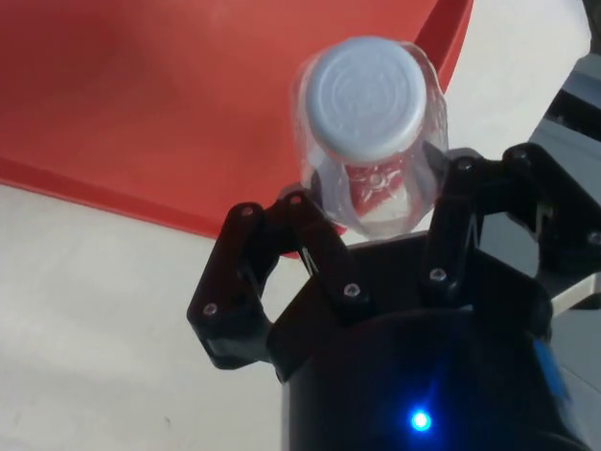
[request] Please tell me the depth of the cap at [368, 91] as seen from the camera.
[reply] 152 mm.
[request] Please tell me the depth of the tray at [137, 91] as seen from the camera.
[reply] 336 mm.
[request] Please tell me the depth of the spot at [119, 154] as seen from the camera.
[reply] 348 mm.
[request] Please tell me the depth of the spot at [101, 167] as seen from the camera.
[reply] 345 mm.
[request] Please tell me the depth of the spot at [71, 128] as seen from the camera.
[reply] 323 mm.
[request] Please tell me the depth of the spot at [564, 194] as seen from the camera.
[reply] 159 mm.
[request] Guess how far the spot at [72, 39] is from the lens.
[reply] 303 mm.
